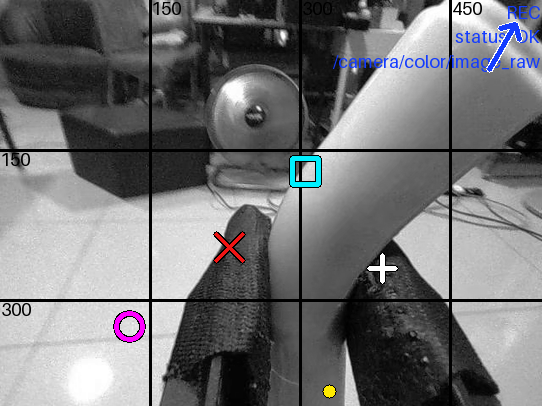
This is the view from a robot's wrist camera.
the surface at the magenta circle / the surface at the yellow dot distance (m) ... 0.910
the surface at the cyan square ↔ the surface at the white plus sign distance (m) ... 0.024
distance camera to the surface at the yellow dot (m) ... 0.087
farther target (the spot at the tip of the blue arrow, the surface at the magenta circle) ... surface at the magenta circle
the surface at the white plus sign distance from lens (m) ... 0.066
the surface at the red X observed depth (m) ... 0.072
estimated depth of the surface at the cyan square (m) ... 0.070
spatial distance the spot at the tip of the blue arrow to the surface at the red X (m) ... 0.068
